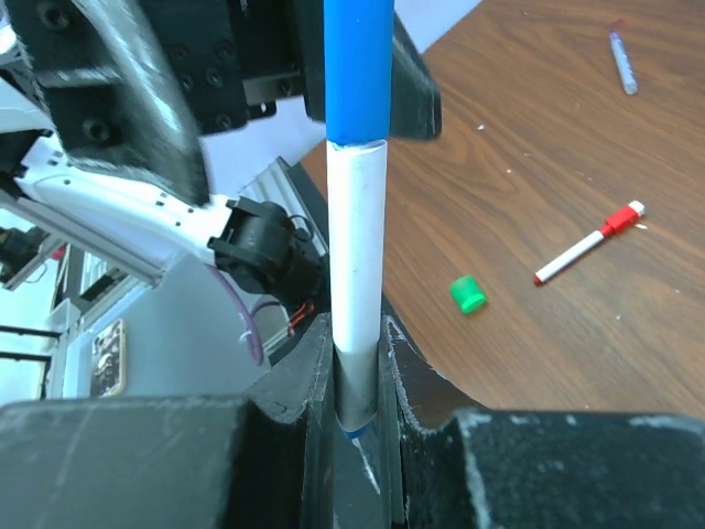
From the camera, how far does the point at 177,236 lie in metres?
0.437

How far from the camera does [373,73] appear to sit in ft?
0.248

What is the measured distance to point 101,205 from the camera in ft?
1.397

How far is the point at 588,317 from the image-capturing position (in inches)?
14.44

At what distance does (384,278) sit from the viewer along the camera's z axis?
50.5 cm

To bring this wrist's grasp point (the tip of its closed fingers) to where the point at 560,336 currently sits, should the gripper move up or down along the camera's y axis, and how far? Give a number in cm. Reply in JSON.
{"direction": "down", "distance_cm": 3.8}

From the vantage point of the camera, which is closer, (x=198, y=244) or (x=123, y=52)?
(x=123, y=52)

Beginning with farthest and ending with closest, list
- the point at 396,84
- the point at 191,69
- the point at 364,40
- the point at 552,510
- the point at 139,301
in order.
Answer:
1. the point at 139,301
2. the point at 191,69
3. the point at 396,84
4. the point at 364,40
5. the point at 552,510

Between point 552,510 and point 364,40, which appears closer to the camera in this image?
point 552,510

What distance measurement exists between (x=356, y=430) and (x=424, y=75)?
0.318ft

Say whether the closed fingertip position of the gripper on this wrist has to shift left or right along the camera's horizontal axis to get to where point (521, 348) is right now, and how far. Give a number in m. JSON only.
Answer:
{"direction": "right", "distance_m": 0.144}

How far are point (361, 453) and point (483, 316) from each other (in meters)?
0.175

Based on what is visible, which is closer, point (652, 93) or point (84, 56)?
point (84, 56)

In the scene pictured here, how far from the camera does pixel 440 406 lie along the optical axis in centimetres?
7.4

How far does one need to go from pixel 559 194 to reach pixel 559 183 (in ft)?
0.045

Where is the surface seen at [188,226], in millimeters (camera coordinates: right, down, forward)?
(-171, -45, 429)

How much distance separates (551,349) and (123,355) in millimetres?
640

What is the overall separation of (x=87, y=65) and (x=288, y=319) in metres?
0.439

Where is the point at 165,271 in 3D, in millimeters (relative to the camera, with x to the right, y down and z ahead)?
(-347, 0, 766)

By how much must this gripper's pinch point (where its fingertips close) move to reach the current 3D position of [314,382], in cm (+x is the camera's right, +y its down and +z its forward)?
(-0.8, 0.5, -6.2)

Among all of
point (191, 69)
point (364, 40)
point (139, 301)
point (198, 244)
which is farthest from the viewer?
point (139, 301)

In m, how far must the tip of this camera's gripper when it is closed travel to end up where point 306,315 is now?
0.385

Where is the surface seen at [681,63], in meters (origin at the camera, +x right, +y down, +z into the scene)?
(0.324, -0.210, 0.433)

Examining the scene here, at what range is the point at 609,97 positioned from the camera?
0.459m

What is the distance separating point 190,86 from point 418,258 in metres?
0.373

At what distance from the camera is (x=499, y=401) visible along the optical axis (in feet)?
1.224

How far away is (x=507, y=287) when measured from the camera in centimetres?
42.0
